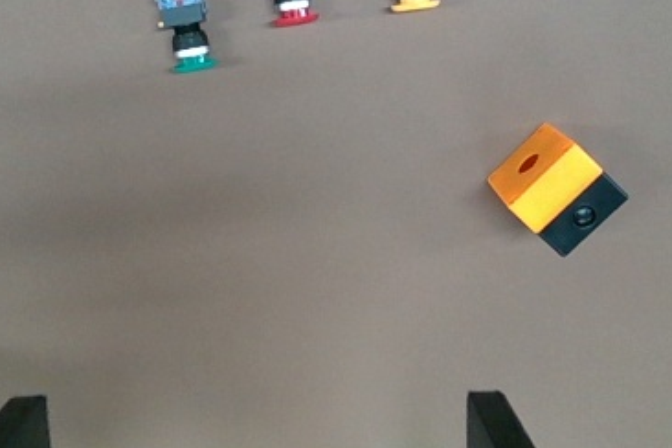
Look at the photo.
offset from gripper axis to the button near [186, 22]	Left: 0.079 meters / up: 0.111 meters.
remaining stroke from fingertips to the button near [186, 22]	0.415 meters.
